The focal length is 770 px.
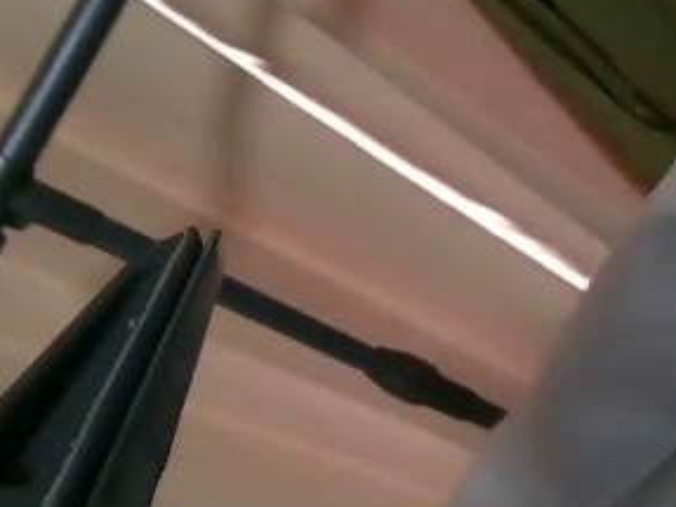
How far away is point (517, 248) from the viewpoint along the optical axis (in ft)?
2.46

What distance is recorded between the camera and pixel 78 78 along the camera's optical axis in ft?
1.29

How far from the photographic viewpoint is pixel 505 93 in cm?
74.5

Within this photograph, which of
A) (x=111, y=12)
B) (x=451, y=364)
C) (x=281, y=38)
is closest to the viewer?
(x=111, y=12)

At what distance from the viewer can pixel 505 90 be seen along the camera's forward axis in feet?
2.44

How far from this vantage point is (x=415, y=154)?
66.5cm

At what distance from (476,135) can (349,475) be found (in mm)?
370

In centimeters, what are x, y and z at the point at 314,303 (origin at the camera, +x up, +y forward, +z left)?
(-4.6, 71.6, 2.0)

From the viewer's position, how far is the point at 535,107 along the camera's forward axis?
0.76m

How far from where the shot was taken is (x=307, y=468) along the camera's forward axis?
30.11 inches

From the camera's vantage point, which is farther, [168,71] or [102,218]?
[168,71]

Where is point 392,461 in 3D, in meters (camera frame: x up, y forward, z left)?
(-0.222, 0.815, -0.059)

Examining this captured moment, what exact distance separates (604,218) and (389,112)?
0.980 ft

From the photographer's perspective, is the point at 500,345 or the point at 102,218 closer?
the point at 102,218

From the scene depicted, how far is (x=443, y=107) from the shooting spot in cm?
73.1

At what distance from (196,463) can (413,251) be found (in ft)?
0.89

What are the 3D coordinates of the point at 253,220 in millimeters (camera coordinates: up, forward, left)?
(27, 675, 70)

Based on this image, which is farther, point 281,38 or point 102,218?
point 281,38

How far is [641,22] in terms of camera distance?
0.62 meters

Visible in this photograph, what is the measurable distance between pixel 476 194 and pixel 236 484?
34.5cm

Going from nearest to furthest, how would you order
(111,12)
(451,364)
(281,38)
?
1. (111,12)
2. (281,38)
3. (451,364)

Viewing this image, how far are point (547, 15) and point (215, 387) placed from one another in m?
0.43

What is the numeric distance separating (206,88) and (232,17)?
5.8 centimetres
